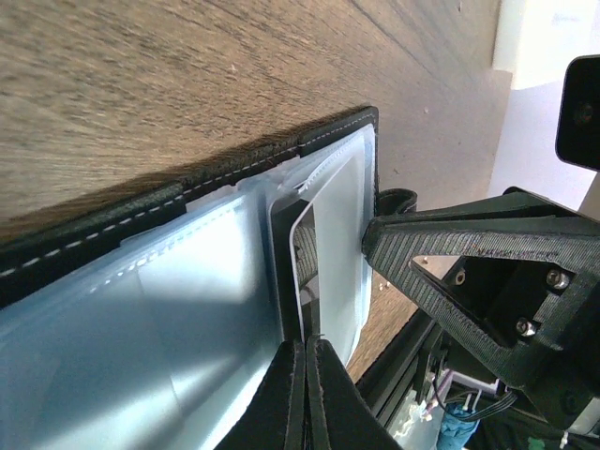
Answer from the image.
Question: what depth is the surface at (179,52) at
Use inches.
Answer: I'd estimate 2.7 inches.

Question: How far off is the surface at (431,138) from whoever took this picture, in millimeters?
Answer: Maybe 239 millimeters.

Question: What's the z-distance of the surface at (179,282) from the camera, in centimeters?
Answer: Maybe 7.5 centimeters.

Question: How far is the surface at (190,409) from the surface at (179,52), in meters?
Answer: 0.077 meters

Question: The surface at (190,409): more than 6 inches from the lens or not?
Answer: No

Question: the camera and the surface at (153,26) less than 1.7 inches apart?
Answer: No

